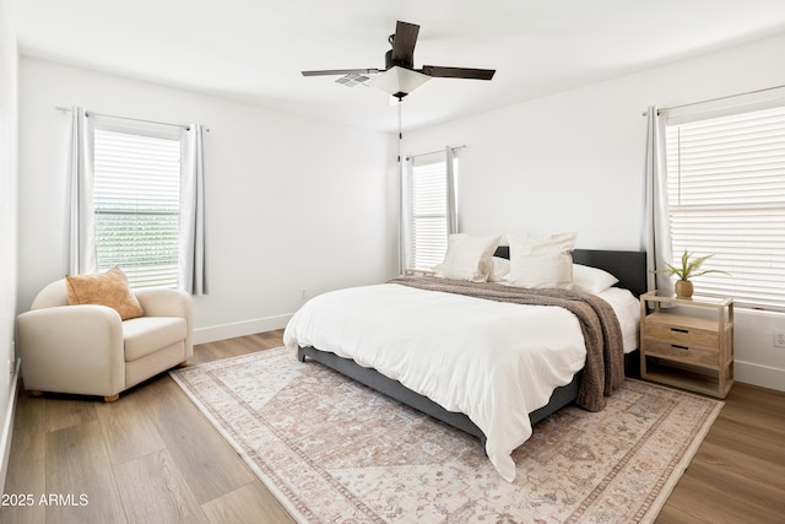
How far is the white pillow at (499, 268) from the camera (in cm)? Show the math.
Edges: (498, 256), (498, 281)
Real span ≈ 25.8 cm
Span in pixels = 281 - 256 = 25 px
Focal length ≈ 390 px
Depth = focal length × real span / span in pixels = 390 × 25.8 / 25 = 402.5 cm
